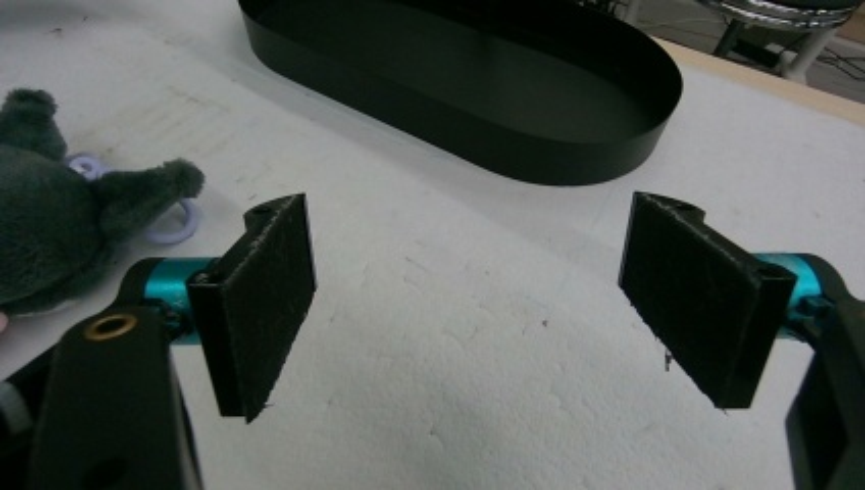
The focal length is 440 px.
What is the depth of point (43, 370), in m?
0.07
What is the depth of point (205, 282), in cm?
7.4
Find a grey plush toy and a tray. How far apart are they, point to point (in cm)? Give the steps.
Grey plush toy: pixel (70, 215), depth ≈ 15.4 cm
Tray: pixel (527, 82), depth ≈ 29.0 cm
Difference across the image ≈ 21.3 cm
Depth difference = 29.0 − 15.4 = 13.6 cm
Distance = √(difference across the image² + depth difference²) = √(21.3² + 13.6²) = 25.3 cm
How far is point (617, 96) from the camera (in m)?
0.28
